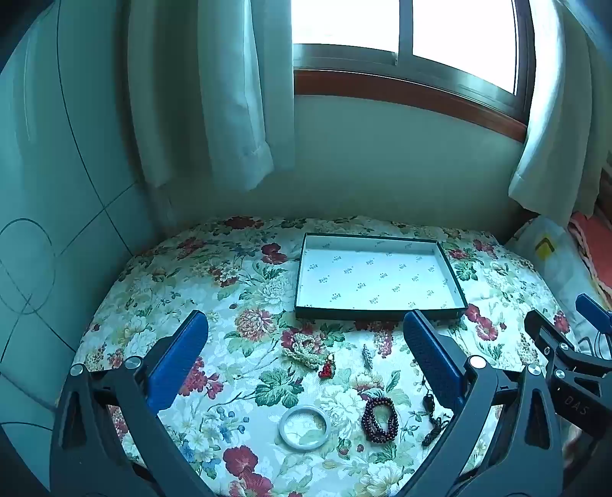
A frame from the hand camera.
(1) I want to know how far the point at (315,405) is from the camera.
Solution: ~281 mm
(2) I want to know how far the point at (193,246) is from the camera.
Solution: ~576 mm
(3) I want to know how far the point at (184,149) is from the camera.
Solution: ~557 mm
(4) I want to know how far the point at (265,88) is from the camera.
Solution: ~425 mm
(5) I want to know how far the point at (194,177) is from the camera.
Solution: ~678 mm
